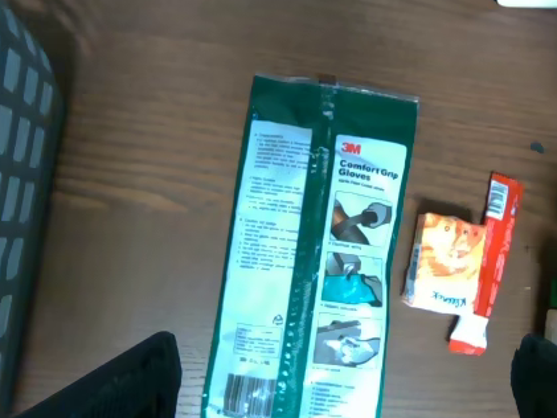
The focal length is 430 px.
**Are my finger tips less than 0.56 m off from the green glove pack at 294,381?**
yes

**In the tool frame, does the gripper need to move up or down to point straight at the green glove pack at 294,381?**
down

